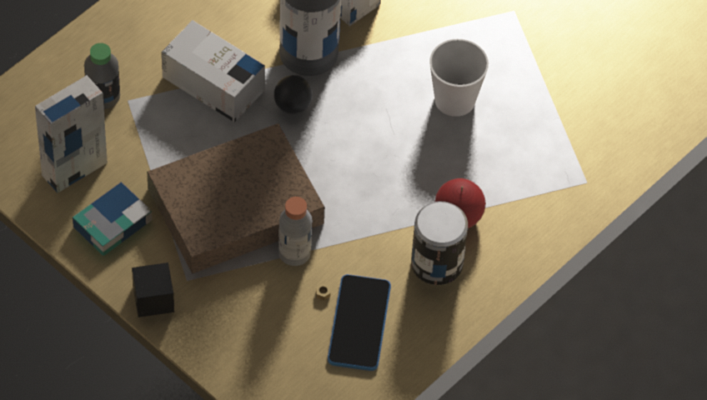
How far is the cube near <152, 289> from where the picture was taken?
Answer:
Approx. 13.0 ft
is the box near <72, 133> further away than 6 ft from cam
Answer:
Yep
How far is the box near <72, 133> located from the cube near <152, 289>?
Answer:
Approx. 0.8 ft
Report the point-to-point distance between the cup near <458, 75> and pixel <654, 75>.
Answer:
Approx. 1.0 ft
Work out how far the cup near <458, 75> is from the camera's viewpoint.
Answer:
Approx. 13.9 ft
What depth would a depth sensor at the camera report for pixel <458, 193>?
Answer:
Approx. 13.3 ft
